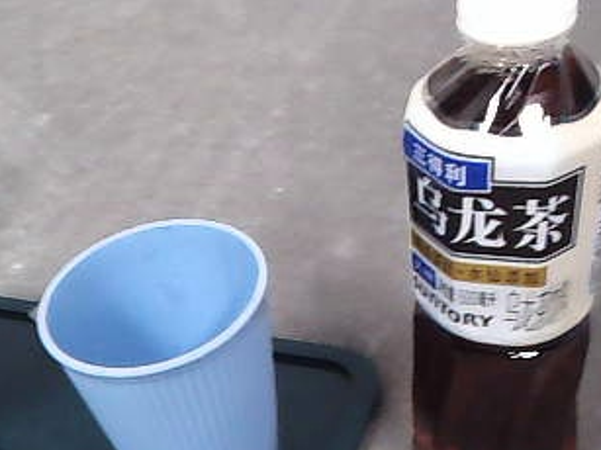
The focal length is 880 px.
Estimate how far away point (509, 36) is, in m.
0.22
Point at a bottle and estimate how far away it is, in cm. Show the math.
Pixel: (511, 124)
Edges: (410, 231), (597, 248)
Apparent size = √((597 − 410)² + (248 − 231)²) = 188 px
Actual size ≈ 5.3 cm
Distance = focal length × actual size / apparent size = 880 × 5.3 / 188 = 24.8 cm
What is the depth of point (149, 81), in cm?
65.8
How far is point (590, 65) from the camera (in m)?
0.23
